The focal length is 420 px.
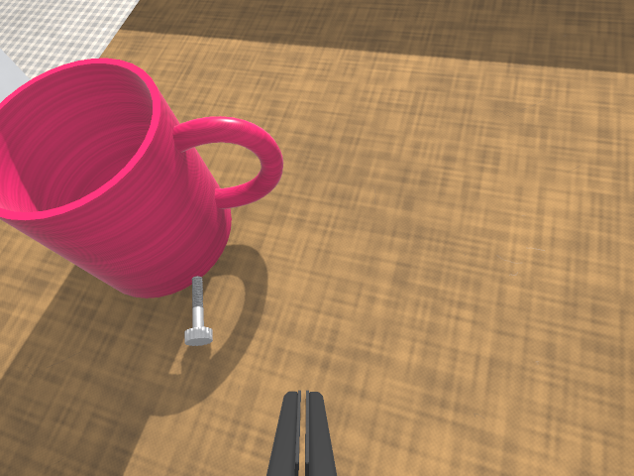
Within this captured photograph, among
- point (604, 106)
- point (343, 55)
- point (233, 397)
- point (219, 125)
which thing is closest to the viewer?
point (219, 125)

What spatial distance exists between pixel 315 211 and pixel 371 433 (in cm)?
10.6

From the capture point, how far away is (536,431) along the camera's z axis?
15.9cm

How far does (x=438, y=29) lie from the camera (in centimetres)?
26.2

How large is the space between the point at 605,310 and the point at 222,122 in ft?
0.564

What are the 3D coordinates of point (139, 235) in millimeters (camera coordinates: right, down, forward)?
(-68, -1, 162)

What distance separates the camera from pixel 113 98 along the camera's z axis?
187 millimetres

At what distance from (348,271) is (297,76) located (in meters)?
0.134

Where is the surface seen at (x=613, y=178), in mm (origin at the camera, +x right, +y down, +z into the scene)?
(140, -28, 200)

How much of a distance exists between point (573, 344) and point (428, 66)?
0.552 ft

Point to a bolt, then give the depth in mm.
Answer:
[198, 317], 190 mm

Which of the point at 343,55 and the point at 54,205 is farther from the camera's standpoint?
the point at 343,55

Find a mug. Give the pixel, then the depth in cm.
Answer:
[147, 201], 15.4 cm

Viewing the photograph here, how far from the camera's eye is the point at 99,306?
0.687 ft

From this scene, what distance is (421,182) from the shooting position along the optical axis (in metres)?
0.214

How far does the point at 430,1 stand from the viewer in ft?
0.902

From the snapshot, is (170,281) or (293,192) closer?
(170,281)

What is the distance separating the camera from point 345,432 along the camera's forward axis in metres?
0.168

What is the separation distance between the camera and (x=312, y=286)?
19.8 centimetres
